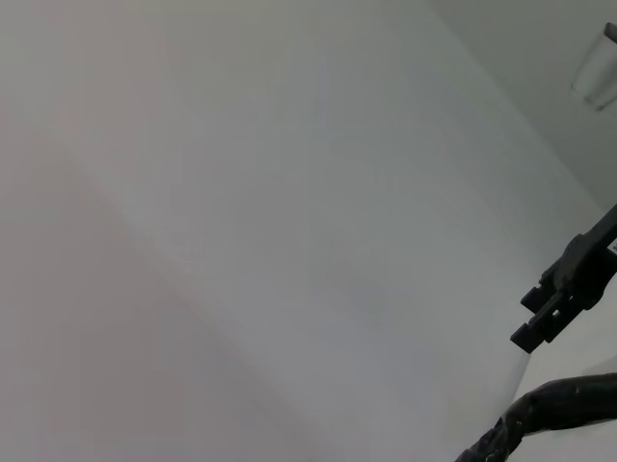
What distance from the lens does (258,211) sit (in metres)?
0.505

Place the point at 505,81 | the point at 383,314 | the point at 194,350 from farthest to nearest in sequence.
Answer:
the point at 505,81 > the point at 383,314 > the point at 194,350

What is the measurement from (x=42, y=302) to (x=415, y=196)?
362 millimetres

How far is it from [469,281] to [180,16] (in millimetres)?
371

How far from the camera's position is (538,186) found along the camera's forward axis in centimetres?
67.7

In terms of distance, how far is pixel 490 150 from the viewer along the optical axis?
26.09 inches

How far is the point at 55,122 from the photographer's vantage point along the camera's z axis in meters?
0.443

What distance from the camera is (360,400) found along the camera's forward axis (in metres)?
0.492

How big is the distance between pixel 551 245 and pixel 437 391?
0.238 meters

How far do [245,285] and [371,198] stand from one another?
0.166m

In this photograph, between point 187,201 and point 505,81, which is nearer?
point 187,201

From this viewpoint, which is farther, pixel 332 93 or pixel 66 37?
pixel 332 93

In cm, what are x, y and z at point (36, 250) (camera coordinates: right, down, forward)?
(-17.9, 1.2, 39.8)

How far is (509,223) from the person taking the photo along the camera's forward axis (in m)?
0.639

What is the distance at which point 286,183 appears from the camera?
0.528m

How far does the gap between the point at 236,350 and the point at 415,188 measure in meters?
0.262

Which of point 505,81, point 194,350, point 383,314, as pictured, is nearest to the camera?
point 194,350

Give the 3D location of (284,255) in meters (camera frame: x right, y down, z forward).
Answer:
(-0.015, 0.019, 0.504)

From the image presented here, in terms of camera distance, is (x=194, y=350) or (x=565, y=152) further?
(x=565, y=152)

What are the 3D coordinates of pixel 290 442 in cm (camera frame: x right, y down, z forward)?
(-0.9, 15.8, 44.4)

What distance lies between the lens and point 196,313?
1.456 ft

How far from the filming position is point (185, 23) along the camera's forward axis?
52.6cm

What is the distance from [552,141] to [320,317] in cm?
37.1
